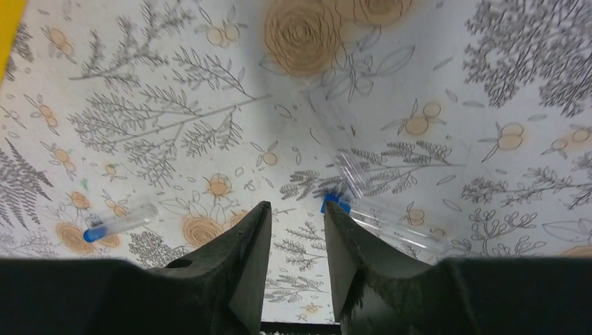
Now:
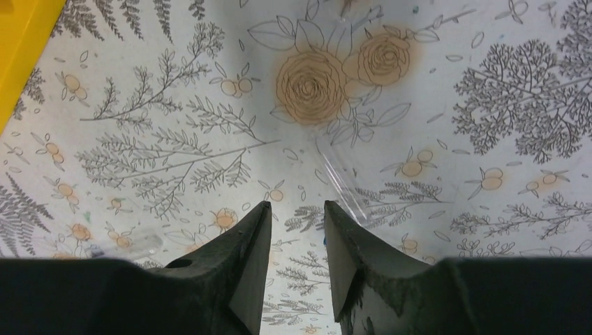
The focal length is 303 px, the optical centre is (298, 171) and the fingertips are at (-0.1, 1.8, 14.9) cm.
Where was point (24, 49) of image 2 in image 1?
out of view
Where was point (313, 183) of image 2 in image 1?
[308, 144]
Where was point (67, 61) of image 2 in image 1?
[51, 13]
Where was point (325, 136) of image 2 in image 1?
[319, 90]
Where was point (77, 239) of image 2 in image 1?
[77, 208]
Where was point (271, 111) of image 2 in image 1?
[261, 62]
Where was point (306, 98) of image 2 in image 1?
[297, 44]
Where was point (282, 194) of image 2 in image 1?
[276, 157]
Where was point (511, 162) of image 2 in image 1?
[533, 116]
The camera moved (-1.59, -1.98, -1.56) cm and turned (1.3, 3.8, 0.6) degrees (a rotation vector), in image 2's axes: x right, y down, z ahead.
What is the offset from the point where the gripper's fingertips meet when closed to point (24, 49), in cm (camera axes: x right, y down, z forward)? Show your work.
Match in image 1: out of view, so can't triangulate
Estimated depth ≈ 17.4 cm
Right of the camera ≈ -16.0 cm
Down from the camera ≈ -7.0 cm
From the fingertips = (right, down, depth) - fingertips = (-16.0, -7.0, 17.4) - (-0.1, 1.8, 14.9) = (-15.9, -8.8, 2.5) cm
Between the fingers? no
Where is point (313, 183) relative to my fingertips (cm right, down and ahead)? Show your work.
Match in image 1: (308, 144)
Lens distortion: small
Without the rotation = (308, 144) rotated by (-1.3, -3.8, -0.6) degrees = (288, 151)
Parallax in y = 151 - 183 = -32 px
Pixels from centre = 151 - 171 = -20 px
Depth = (focal length × move down - pixels from centre × move ahead) / parallax = (303 × (-1.98) - (-20) × (-1.56)) / (-32) = (-599.94 - 31.2) / (-32) = -631.14 / (-32) = 19.7 cm
Right of the camera = (x - centre x) × depth / focal length = (313 - 298) × 19.7 / 303 = 1.0 cm
Down from the camera = (y - centre y) × depth / focal length = (183 - 171) × 19.7 / 303 = 0.8 cm
From the fingertips = (right, down, depth) - fingertips = (1.0, 0.8, 19.7) - (-0.1, 1.8, 14.9) = (1.1, -1.0, 4.8) cm
Between the fingers? no
